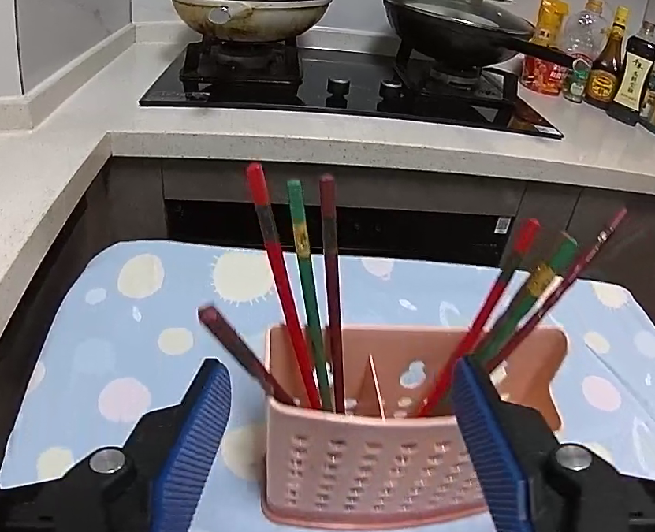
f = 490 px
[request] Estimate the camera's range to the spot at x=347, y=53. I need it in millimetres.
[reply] 1088
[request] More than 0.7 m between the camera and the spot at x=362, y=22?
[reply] yep
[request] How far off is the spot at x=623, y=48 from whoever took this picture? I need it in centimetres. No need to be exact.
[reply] 99
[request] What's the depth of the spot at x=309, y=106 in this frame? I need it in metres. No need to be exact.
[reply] 0.75
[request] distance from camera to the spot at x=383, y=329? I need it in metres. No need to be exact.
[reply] 0.27
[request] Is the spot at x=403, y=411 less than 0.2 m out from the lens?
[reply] nope
